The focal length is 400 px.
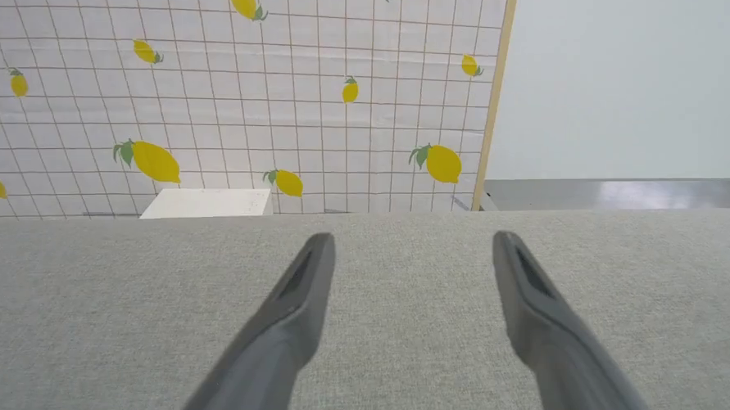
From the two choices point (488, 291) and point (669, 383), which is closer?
point (669, 383)

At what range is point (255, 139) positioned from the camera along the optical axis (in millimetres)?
838

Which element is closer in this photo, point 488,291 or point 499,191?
point 488,291

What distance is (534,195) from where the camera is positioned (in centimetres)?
117.8

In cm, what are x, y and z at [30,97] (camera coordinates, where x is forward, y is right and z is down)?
(76.9, -62.2, -20.0)

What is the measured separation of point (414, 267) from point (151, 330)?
0.570ft

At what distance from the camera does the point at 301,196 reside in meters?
0.911

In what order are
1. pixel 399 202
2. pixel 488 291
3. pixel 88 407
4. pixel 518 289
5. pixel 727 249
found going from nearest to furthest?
pixel 518 289 → pixel 88 407 → pixel 488 291 → pixel 727 249 → pixel 399 202

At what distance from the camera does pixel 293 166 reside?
2.864 ft

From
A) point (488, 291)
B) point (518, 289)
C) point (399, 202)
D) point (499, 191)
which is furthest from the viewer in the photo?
point (499, 191)

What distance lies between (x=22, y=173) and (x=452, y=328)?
38.40 inches

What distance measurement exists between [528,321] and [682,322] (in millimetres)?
230

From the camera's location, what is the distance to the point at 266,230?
35.1cm

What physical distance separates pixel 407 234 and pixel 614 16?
950 mm

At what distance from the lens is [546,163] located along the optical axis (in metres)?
1.115

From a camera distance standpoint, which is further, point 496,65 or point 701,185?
point 701,185

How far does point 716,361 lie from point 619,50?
996 mm

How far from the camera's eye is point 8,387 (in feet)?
0.666

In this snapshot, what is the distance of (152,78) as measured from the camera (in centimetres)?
76.8

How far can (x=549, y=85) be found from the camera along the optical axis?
1.007 meters

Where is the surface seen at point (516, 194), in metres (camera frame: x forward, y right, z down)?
(1.178, 0.450, -0.034)

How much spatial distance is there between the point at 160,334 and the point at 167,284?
0.160ft

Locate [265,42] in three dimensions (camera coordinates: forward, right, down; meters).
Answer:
(0.750, -0.182, -0.298)
